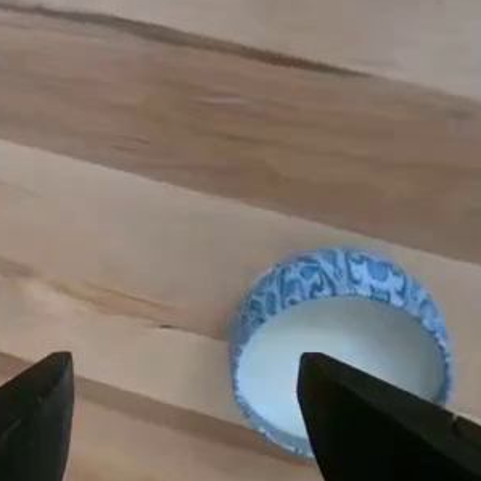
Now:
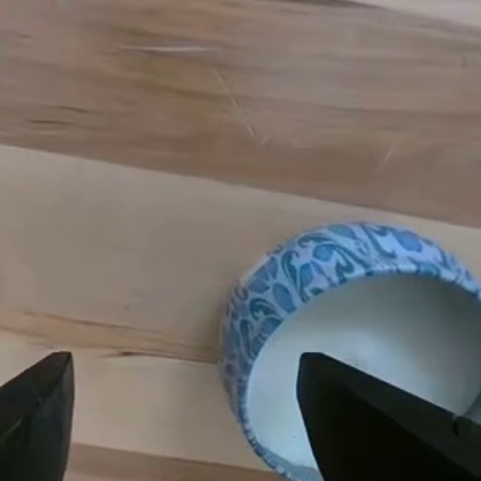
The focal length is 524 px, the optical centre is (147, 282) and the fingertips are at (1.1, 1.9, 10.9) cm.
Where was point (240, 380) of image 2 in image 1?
[234, 359]
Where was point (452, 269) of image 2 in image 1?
[407, 297]
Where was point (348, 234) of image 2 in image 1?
[331, 259]
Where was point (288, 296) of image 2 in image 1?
[274, 303]
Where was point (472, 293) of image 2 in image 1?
[417, 318]
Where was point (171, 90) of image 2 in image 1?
[214, 131]
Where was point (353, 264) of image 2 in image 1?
[324, 285]
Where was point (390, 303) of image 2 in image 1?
[348, 319]
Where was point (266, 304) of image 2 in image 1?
[259, 306]
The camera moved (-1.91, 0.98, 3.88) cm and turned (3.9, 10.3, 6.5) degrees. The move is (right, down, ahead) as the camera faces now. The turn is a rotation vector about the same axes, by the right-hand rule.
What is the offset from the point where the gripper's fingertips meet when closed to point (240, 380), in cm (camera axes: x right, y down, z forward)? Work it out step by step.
In image 1: (234, 359)
Lens distortion: small
Without the rotation = (234, 359) rotated by (-3.9, -10.3, -6.5) degrees = (150, 389)
Shift in x = 150 - 240 = -90 px
Pixels from centre = 150 - 147 = 3 px
Depth = (focal length * move right - pixels from centre * move ahead) / shift = (524 * (-1.91) - 3 * 3.88) / (-90) = (-1000.84 - 11.64) / (-90) = -1012.48 / (-90) = 11.2 cm
Right of the camera = (x - centre x) * depth / focal length = (240 - 147) * 11.2 / 524 = 2.0 cm
Down from the camera = (y - centre y) * depth / focal length = (380 - 282) * 11.2 / 524 = 2.1 cm
From the fingertips = (right, down, depth) - fingertips = (2.0, 2.1, 11.2) - (1.1, 1.9, 10.9) = (0.9, 0.2, 0.3) cm
Between the fingers? yes
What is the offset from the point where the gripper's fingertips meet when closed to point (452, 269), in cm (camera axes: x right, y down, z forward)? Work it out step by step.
In image 1: (407, 297)
Lens distortion: small
Without the rotation = (407, 297) rotated by (-3.9, -10.3, -6.5) degrees = (301, 308)
Shift in x = 301 - 452 = -151 px
Pixels from centre = 301 - 147 = 154 px
Depth = (focal length * move right - pixels from centre * move ahead) / shift = (524 * (-1.91) - 154 * 3.88) / (-151) = (-1000.84 - 597.52) / (-151) = -1598.36 / (-151) = 10.6 cm
Right of the camera = (x - centre x) * depth / focal length = (452 - 147) * 10.6 / 524 = 6.2 cm
Down from the camera = (y - centre y) * depth / focal length = (269 - 282) * 10.6 / 524 = -0.3 cm
From the fingertips = (right, down, depth) - fingertips = (6.2, -0.3, 10.6) - (1.1, 1.9, 10.9) = (5.1, -2.2, -0.3) cm
Between the fingers? no
